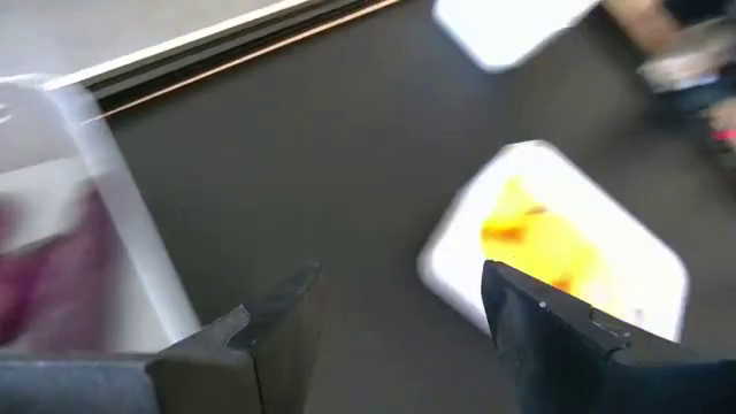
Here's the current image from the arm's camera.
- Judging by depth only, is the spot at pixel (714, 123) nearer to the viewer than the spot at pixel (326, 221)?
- no
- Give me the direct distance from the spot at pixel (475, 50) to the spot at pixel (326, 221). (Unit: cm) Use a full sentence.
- The spot at pixel (475, 50) and the spot at pixel (326, 221) sit about 29.5 cm from each other.
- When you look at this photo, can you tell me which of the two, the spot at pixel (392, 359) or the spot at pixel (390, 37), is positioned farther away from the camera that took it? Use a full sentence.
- Between the spot at pixel (392, 359) and the spot at pixel (390, 37), the greater distance from the camera belongs to the spot at pixel (390, 37).
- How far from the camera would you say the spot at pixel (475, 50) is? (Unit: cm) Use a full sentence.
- The spot at pixel (475, 50) has a depth from the camera of 45.1 cm.
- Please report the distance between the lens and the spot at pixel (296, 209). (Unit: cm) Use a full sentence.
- The photo places the spot at pixel (296, 209) at a depth of 31.3 cm.
